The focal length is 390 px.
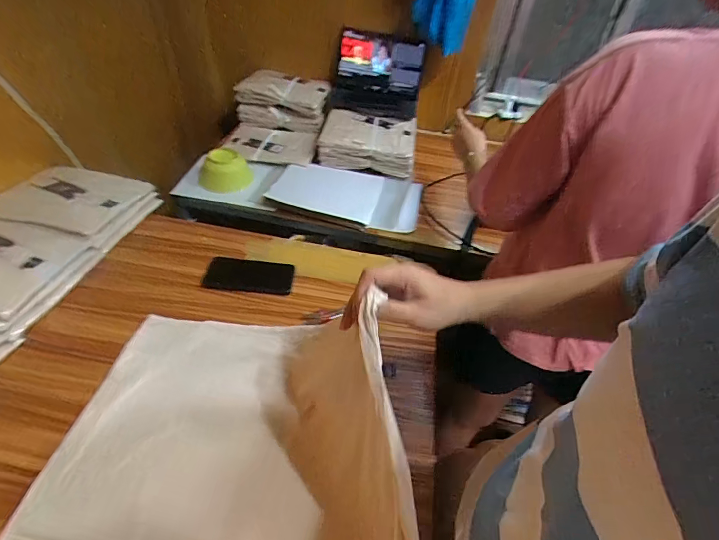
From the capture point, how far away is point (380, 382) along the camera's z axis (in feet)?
1.280

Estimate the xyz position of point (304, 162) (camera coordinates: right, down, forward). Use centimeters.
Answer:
(-14.9, -28.9, 103.9)

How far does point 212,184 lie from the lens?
0.929 m

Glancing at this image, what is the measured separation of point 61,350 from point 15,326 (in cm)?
6.9

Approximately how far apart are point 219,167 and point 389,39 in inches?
24.62

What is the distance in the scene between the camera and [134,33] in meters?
1.018

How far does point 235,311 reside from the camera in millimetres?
696

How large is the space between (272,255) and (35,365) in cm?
41.3

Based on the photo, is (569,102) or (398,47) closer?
(569,102)

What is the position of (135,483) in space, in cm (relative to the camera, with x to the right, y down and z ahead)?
(-28.1, 26.8, 48.5)

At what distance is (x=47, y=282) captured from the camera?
633 mm

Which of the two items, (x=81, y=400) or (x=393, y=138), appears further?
(x=393, y=138)

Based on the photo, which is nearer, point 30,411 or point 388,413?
point 388,413

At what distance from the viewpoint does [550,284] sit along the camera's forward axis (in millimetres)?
430

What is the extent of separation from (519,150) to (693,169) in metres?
0.207

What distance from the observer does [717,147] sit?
44.1 centimetres

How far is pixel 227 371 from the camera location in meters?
0.599

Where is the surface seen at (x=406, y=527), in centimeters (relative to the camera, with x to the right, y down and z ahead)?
(5.0, 27.1, 40.7)

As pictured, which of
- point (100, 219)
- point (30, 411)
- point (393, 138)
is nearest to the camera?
point (30, 411)

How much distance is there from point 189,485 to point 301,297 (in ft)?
1.149

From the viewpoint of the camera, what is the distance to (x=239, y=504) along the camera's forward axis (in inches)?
18.96

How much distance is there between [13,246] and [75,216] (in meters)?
0.103

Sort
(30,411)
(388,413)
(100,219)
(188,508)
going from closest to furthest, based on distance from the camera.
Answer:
(388,413) → (188,508) → (30,411) → (100,219)
